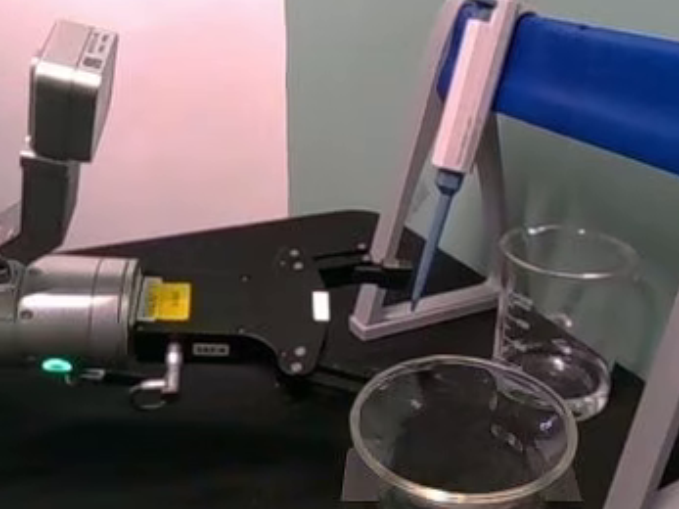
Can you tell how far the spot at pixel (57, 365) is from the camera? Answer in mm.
Depth: 390 millimetres.
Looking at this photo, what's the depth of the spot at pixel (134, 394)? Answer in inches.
Roughly 15.3 inches.
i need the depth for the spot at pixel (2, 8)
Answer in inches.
Around 36.7 inches.
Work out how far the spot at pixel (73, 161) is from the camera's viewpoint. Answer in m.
It's 0.312 metres away.
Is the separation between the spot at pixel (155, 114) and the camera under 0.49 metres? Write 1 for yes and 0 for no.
0
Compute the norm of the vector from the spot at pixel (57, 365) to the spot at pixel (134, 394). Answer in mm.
40 millimetres
